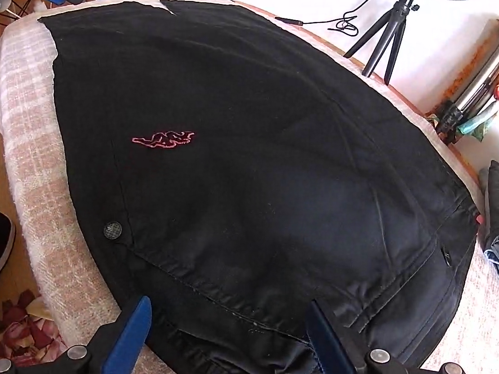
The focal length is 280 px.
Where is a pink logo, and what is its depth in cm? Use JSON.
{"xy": [163, 138], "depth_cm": 16.9}
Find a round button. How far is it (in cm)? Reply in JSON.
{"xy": [113, 229], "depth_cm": 13.1}
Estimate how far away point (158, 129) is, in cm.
17.3
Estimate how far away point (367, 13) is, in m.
0.418
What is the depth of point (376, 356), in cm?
6.8
